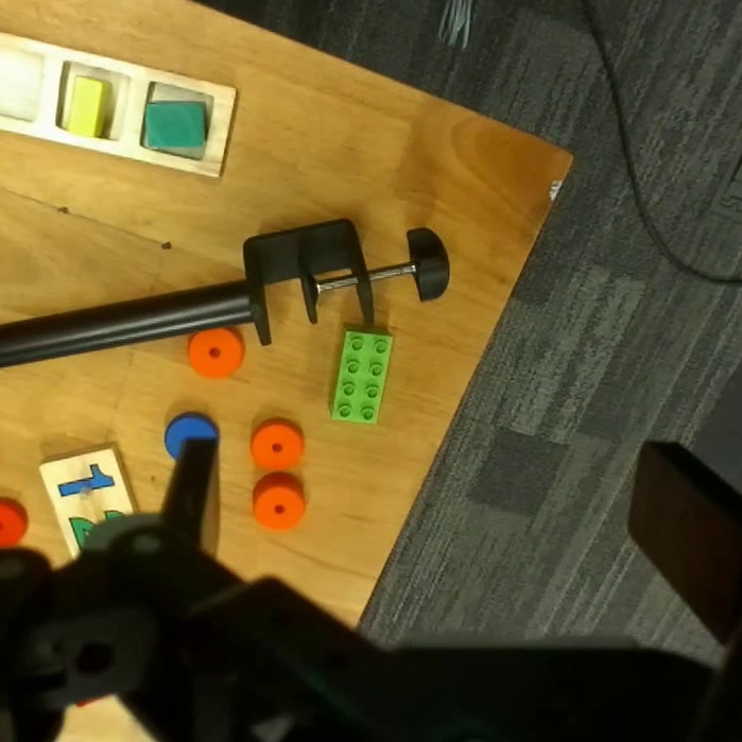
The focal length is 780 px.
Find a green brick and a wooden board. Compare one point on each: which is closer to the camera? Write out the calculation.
Green brick: pixel (367, 347), depth ≈ 51.5 cm
Wooden board: pixel (140, 85), depth ≈ 46.4 cm
Depths: 46.4 < 51.5
Closer: wooden board
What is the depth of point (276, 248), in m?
0.478
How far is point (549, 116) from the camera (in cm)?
134.2
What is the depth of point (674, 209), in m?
1.407
